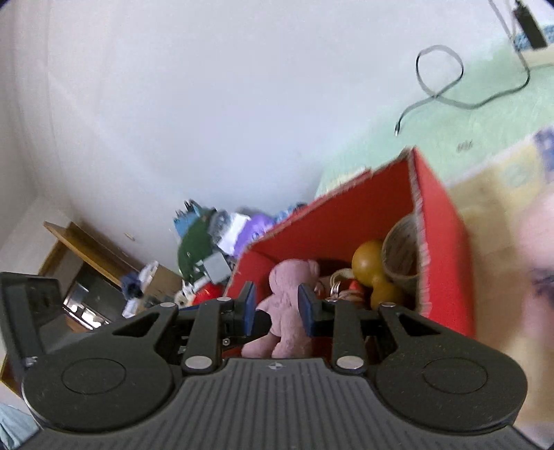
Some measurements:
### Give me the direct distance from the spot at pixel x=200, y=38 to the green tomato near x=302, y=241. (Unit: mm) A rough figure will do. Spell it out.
can't see any green tomato

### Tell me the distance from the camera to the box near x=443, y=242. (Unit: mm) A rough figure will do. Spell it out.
one hundred fifty-eight millimetres

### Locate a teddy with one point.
x=291, y=277

